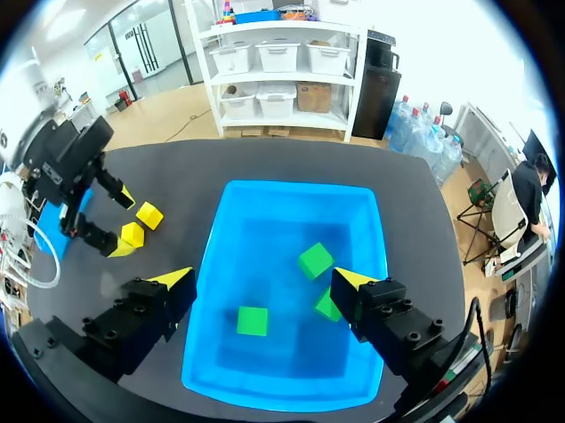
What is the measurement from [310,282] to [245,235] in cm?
10.4

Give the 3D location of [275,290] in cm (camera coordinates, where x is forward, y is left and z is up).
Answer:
(21.0, 0.7, -9.3)

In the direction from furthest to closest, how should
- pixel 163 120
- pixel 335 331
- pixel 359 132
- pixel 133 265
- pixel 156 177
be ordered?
pixel 163 120
pixel 359 132
pixel 156 177
pixel 133 265
pixel 335 331

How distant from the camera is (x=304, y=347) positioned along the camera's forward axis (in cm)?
17.2

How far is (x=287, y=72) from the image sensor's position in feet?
3.432

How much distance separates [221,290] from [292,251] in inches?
3.92

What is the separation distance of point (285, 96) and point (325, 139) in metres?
0.492

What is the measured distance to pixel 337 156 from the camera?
1.091 feet

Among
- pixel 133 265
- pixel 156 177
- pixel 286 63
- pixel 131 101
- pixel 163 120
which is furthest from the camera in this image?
pixel 131 101

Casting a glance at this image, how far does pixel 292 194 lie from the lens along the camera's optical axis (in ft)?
0.676

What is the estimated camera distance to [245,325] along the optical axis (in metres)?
0.160

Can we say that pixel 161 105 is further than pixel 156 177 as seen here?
Yes

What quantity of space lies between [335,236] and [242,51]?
4.438 feet

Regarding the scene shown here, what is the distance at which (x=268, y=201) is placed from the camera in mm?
222

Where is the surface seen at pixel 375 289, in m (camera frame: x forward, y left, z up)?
(0.074, -0.044, -0.036)

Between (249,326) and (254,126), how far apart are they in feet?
5.337

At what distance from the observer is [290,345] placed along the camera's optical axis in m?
0.174

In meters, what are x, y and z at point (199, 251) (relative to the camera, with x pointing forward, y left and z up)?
(0.239, 0.114, -0.057)

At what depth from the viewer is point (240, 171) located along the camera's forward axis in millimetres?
315

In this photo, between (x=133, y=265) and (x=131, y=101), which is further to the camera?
(x=131, y=101)

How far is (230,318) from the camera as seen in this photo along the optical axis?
190mm

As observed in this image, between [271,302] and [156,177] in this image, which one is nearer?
[271,302]

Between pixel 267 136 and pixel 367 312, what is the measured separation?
155.8cm
